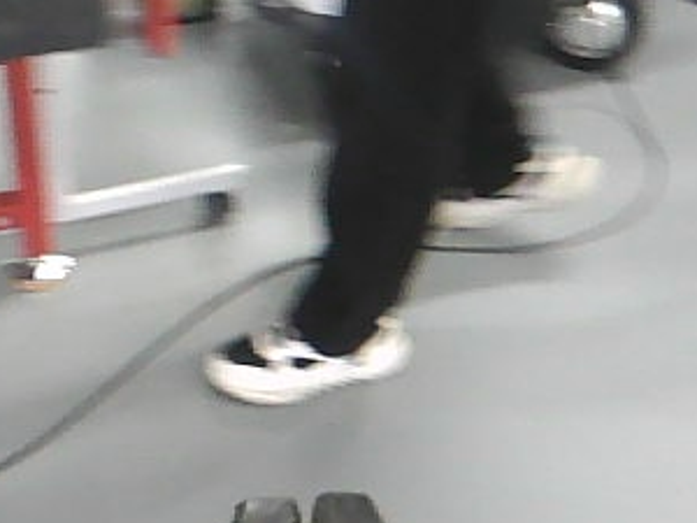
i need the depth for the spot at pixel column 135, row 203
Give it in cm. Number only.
177.0
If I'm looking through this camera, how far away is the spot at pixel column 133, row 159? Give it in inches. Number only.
73.5
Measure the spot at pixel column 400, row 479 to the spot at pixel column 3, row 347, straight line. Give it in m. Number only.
0.560
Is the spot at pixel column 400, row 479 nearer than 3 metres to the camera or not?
yes
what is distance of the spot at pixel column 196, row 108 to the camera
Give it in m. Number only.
2.001
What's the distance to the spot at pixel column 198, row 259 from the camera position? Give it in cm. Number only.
173.7
